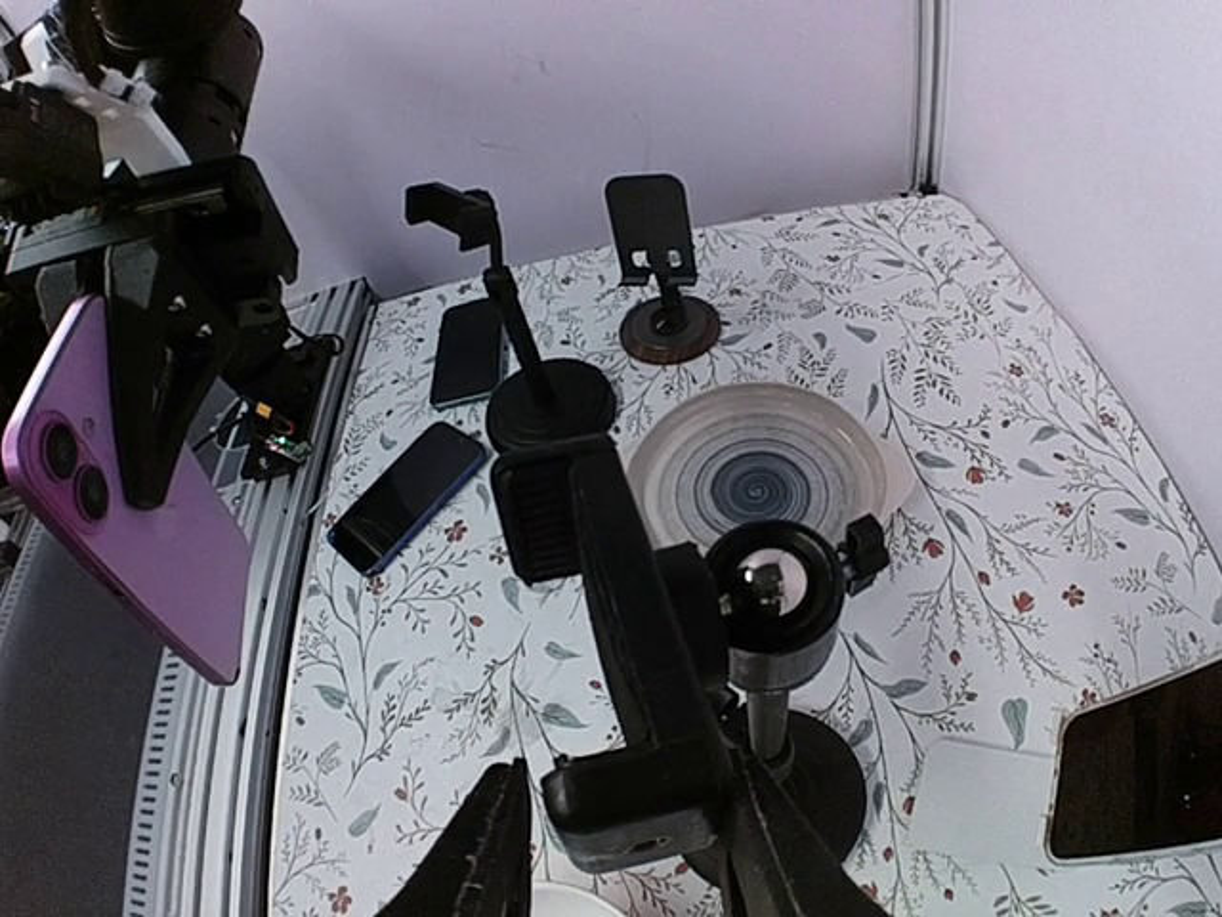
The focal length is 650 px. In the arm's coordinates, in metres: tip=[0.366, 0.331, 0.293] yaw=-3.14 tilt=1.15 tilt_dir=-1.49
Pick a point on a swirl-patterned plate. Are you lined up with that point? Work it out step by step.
Swirl-patterned plate: at (757, 449)
Spot straight below the gripper: (621, 788)
Error right in the image ≈ 0.058 m
Error up in the image ≈ 0.287 m
Image right, in the arm's axes = (cos(yaw), sin(yaw)) = (cos(-3.14), sin(-3.14)) = (-1.000, -0.002)
Image up, in the arm's axes = (-sin(yaw), cos(yaw)) = (0.002, -1.000)
Move = error right × image right + error up × image up = 0.058 × (-1.000, -0.002) + 0.287 × (0.002, -1.000) = (-0.057, -0.287) m
Target = tip + move = (0.366, 0.331) + (-0.057, -0.287) = (0.309, 0.044) m
Length of the move = √((-0.057)² + (-0.287)²) = 0.293 m
Lined up (within 0.02 m)? 0.293 ≥ 0.02, so no
